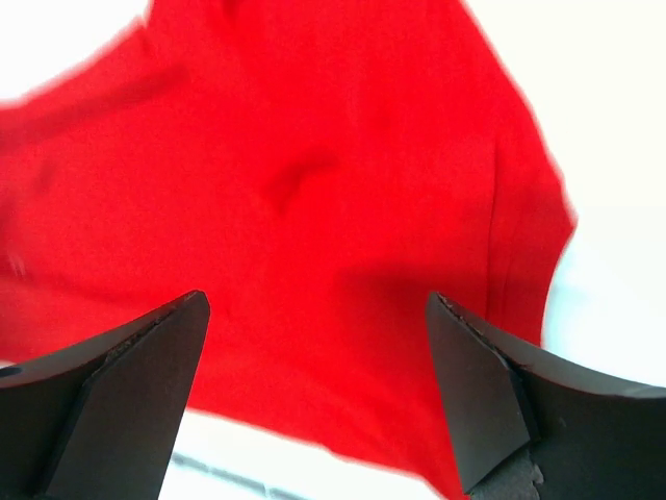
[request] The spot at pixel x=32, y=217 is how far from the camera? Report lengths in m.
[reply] Roughly 0.384 m from the viewpoint.
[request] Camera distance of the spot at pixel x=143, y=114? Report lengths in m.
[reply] Roughly 0.304 m from the viewpoint.
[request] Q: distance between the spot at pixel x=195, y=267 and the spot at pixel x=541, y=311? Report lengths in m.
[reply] Just about 0.250 m.
